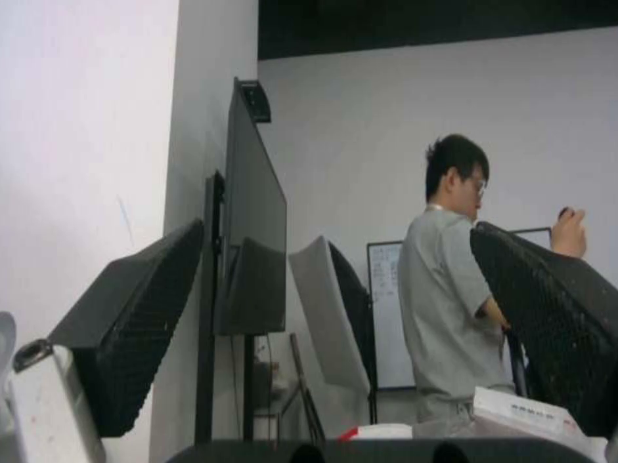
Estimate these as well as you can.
Operator: Tell me if the spot at (x=423, y=321) is beyond 480 millimeters from the camera.
Robot: Yes
Operator: Can you tell how far the spot at (x=220, y=114) is from the camera in mm? Digits only.
Robot: 1414
Operator: The spot at (x=190, y=63) and the spot at (x=232, y=295): distance in mm? Digits only.
Robot: 664
Operator: Which is farther from the spot the photo was taken from, the spot at (x=578, y=75) or the spot at (x=50, y=222)?
Robot: spot at (x=578, y=75)
Operator: Quick sanity check: the spot at (x=232, y=295) more than 2000 millimeters out from the camera?
Robot: No
Operator: Report the depth value at the spot at (x=276, y=72). Answer in mm. Digits only.
Robot: 3430
Operator: Give me the range from the camera to the spot at (x=190, y=63). Answer in mm. Digits only.
Robot: 1140
Operator: how far between the spot at (x=220, y=114) and the spot at (x=578, y=75)
Answer in mm. Digits only.
Robot: 3625
